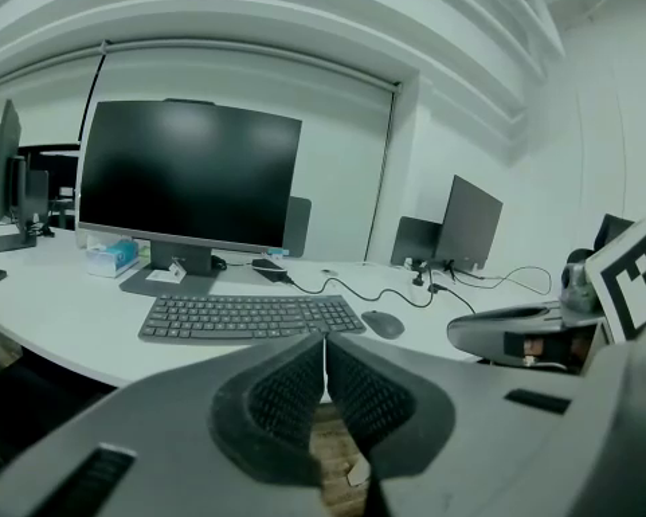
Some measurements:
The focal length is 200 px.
distance from camera to point (237, 269) (metres)? A rough figure will do. Approx. 0.62 m.
Estimate the distance between the camera and point (387, 340). I need it in metres. A rough figure will do. Approx. 0.41 m.
What's the range from the camera to point (347, 161) (metres)? A rough figure will do. Approx. 0.99 m.
